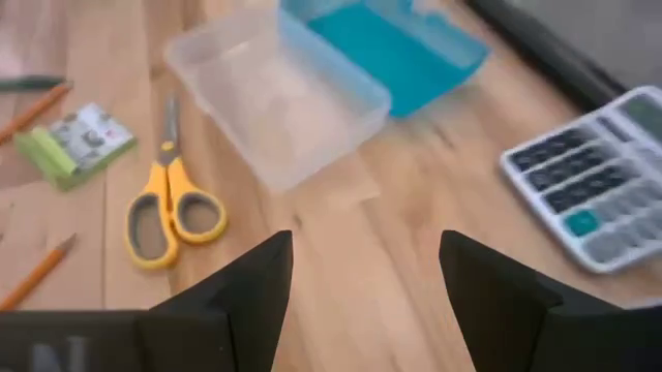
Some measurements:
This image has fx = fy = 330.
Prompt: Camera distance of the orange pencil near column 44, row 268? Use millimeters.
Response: about 248 millimeters

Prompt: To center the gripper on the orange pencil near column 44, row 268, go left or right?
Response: left

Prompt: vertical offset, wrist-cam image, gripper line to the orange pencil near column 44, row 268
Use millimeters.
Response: down 88 millimeters

